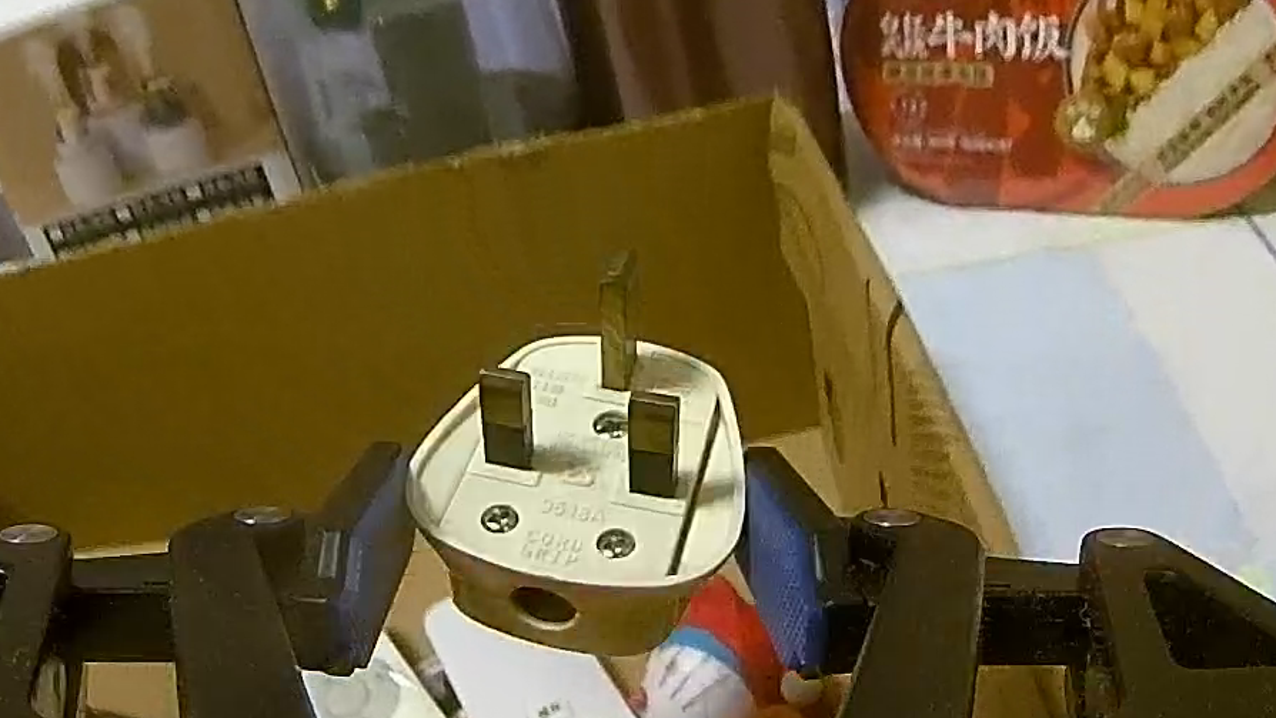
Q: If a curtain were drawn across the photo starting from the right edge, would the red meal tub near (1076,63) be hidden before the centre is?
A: Yes
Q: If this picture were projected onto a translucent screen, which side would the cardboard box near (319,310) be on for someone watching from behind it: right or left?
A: Right
